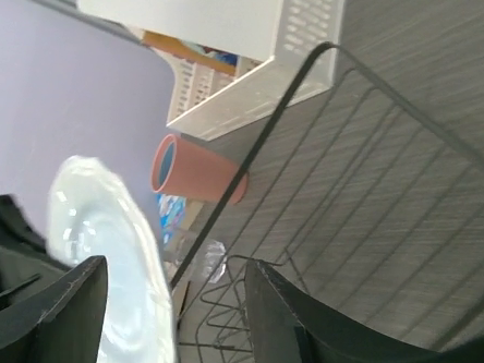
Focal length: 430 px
<question>what's the side-to-side gap from the fingers to the white plate at (95, 217)
(A) left: 0.046 m
(B) right: 0.046 m</question>
<answer>(A)</answer>
<question>Does reaching the rack at (371, 205) mean moving the hand left or right?
(A) left
(B) right</question>
<answer>(B)</answer>
<question>Would the gripper still be short of the white plate at (95, 217) after advancing 0.2 m in the direction it points?
(A) No
(B) Yes</question>
<answer>(A)</answer>
<question>What is the forward (approach-axis) distance from the jaw tips to the rack at (371, 205)?
(A) 0.188 m
(B) 0.356 m</question>
<answer>(A)</answer>
